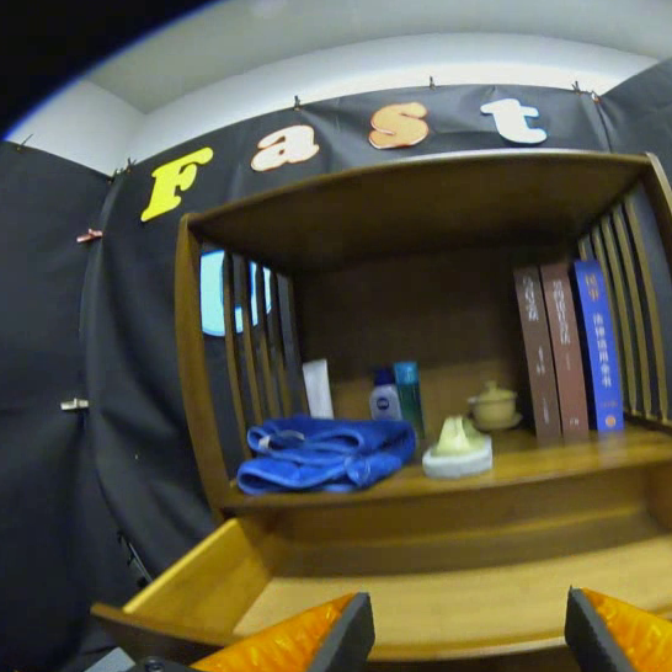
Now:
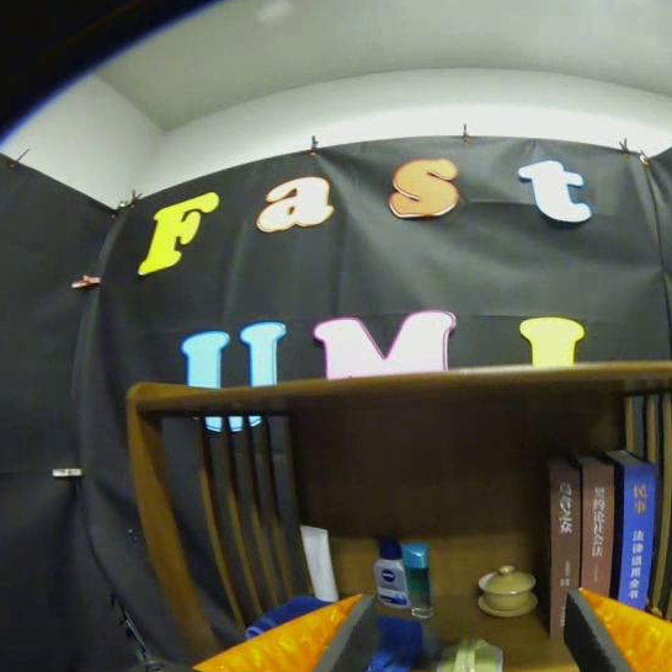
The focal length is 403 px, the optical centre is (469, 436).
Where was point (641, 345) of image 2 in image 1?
hidden
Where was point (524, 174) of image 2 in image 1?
[486, 110]
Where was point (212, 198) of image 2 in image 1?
[207, 152]
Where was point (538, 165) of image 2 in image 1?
[497, 103]
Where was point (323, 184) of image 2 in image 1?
[308, 129]
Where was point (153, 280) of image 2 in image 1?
[155, 223]
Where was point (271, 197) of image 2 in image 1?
[262, 144]
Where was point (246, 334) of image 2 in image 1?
hidden
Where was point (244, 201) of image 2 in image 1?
[237, 150]
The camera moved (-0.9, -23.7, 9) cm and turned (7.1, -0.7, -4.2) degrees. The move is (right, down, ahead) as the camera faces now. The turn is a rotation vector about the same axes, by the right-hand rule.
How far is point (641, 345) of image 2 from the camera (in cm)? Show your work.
Match in image 1: hidden, so can't triangulate
Depth by eye ≈ 101.2 cm
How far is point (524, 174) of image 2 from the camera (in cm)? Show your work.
Match in image 1: (486, 110)
Lens distortion: too large to triangulate
Depth by eye ≈ 104.8 cm
